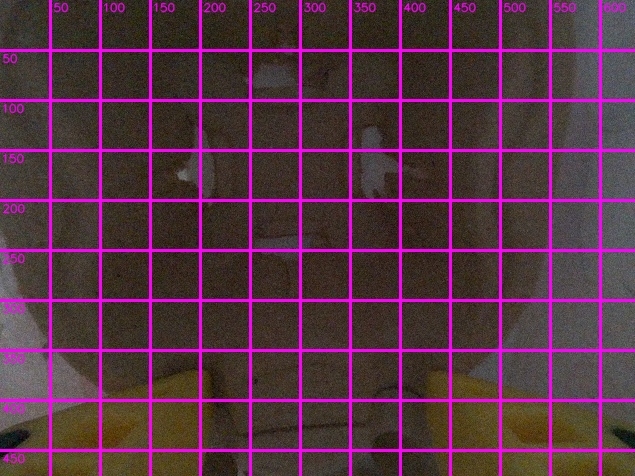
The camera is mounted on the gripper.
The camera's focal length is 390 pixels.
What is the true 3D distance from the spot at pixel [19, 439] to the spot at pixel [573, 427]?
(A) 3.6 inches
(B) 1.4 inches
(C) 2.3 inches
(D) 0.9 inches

A

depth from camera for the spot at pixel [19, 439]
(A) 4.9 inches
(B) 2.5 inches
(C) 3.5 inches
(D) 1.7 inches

B

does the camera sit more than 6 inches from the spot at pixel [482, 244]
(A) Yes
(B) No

B

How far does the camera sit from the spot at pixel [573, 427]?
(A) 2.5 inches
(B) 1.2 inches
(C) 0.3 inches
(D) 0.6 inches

A

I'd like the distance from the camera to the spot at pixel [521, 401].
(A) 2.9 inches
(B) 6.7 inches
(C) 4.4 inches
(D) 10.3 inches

A

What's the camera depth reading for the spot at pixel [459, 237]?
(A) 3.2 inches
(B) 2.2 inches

A

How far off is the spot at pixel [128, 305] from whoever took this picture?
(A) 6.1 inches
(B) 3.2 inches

B

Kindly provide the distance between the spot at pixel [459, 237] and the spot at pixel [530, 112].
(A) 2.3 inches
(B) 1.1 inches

B

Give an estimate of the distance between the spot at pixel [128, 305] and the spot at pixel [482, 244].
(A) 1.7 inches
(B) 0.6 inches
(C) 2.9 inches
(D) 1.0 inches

C

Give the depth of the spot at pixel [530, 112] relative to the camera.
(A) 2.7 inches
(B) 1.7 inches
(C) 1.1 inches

A

